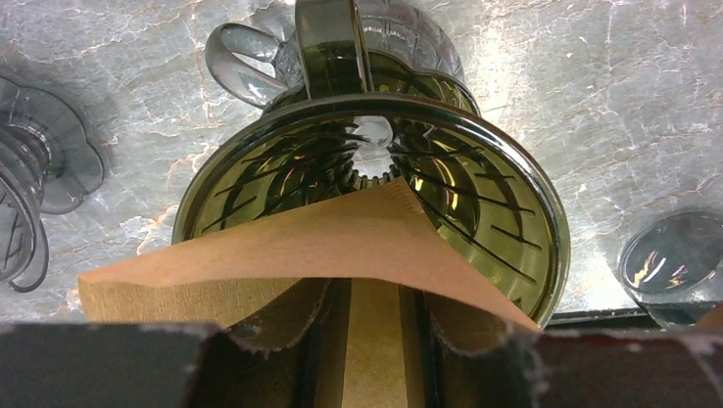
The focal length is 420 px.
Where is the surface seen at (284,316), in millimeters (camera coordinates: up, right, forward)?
(-21, -14, 81)

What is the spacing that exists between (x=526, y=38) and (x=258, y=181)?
19.6cm

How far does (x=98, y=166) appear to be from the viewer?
27.9cm

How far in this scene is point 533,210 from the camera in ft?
0.352

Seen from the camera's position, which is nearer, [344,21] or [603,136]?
[344,21]

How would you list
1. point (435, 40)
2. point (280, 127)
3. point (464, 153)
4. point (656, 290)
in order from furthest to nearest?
point (656, 290) → point (435, 40) → point (464, 153) → point (280, 127)

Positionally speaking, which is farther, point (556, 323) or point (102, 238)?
point (556, 323)

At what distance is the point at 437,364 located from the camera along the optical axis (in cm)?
6.2

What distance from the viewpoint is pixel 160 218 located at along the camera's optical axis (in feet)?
1.032

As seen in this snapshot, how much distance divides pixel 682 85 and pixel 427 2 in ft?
0.554

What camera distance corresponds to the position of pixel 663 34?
236mm

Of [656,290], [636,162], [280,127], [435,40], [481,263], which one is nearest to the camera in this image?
[280,127]

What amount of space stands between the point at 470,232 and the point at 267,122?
81 millimetres

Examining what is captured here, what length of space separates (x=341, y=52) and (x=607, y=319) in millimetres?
369

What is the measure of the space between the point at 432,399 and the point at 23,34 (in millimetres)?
304

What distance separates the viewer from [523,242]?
0.393ft

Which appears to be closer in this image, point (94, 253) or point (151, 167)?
point (151, 167)

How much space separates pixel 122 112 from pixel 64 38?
0.161 ft

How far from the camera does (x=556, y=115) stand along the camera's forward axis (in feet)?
0.867

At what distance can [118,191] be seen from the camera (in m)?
0.303

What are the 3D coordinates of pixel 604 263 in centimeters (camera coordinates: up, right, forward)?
(-4.8, 19.3, 32.7)

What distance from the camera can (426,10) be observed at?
23.5 centimetres

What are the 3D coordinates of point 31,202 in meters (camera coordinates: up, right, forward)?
(0.001, -0.171, 0.225)
